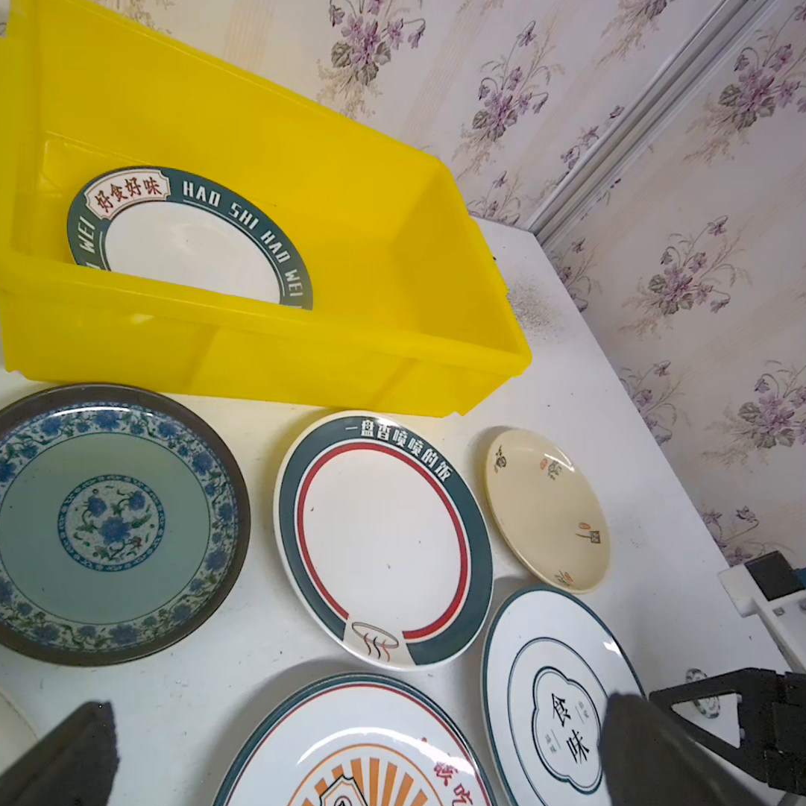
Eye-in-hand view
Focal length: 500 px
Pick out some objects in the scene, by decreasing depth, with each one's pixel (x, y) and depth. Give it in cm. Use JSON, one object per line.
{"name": "small beige plate", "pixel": [546, 510], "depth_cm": 48.1}
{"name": "white plate with green rim", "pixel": [167, 224], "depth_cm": 39.7}
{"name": "white plate with black rim", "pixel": [378, 534], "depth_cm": 36.4}

